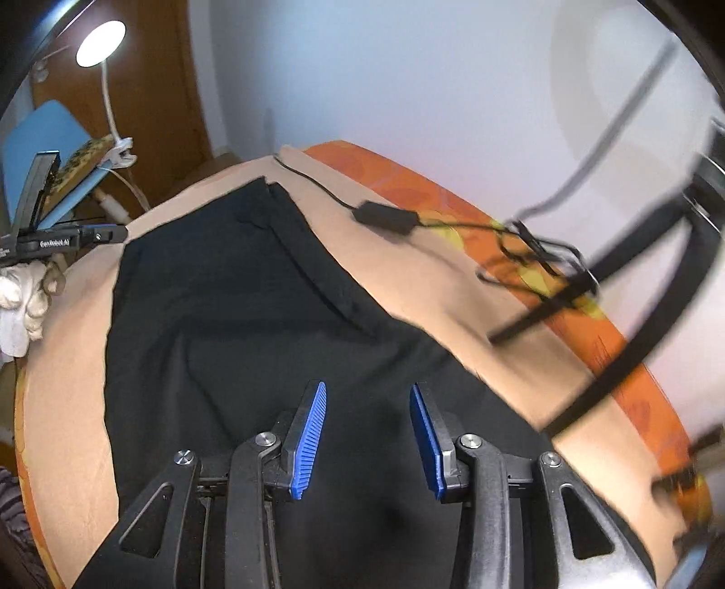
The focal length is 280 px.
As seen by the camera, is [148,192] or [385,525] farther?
[148,192]

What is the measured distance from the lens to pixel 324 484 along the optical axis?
0.122m

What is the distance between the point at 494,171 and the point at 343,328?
9.42 inches

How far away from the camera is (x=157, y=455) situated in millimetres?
117

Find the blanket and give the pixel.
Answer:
(73, 363)

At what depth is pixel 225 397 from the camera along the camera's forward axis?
0.149m

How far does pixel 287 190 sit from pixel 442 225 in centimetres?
18.9

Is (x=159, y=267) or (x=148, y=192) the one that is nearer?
(x=159, y=267)

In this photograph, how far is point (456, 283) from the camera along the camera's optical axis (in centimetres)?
22.9

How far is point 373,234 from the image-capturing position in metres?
0.264

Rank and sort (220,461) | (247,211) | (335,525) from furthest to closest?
(247,211), (335,525), (220,461)

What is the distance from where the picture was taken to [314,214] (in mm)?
281

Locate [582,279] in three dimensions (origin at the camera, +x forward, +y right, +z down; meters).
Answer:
(0.106, 0.105, -0.016)

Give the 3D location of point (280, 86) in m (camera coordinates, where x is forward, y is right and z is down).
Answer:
(0.499, -0.211, -0.556)

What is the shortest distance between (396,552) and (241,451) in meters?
0.096

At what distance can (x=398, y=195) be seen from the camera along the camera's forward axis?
31.3 centimetres

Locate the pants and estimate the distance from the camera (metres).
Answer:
(218, 317), 0.184 metres

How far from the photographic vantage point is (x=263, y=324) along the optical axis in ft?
0.596

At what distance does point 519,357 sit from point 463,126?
25.5cm
